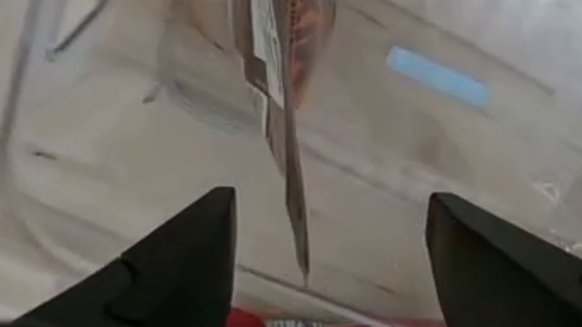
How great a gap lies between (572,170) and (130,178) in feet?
0.64

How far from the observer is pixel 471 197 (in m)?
0.25

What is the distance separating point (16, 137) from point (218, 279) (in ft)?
0.61

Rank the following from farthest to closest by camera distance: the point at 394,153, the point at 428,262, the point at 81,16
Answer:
the point at 428,262 > the point at 394,153 > the point at 81,16

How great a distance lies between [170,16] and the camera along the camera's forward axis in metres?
0.22

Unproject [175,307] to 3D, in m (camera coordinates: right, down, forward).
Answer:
(-0.014, 0.017, 0.068)

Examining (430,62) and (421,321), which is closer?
(430,62)

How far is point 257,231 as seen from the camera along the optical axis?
258 mm

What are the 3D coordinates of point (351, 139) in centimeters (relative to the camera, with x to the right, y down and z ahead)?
(2.6, -1.1, 24.1)

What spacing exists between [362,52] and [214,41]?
0.199 ft

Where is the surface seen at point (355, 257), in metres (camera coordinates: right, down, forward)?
(0.030, 0.043, 0.263)

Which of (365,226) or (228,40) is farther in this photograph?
(365,226)

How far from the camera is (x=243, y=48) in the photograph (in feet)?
0.74

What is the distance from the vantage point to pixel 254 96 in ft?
0.77

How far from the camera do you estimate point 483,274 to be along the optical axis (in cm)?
8.3

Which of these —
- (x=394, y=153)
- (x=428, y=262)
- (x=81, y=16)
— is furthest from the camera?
(x=428, y=262)

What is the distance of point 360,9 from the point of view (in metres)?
0.22

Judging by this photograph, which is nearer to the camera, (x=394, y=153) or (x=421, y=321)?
(x=394, y=153)

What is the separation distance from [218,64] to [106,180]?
0.07 m

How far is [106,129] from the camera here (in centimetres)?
24.0

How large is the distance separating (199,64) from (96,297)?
17.4 centimetres

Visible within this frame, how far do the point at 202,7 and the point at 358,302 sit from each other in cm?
15.5

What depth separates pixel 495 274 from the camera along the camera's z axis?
0.08m
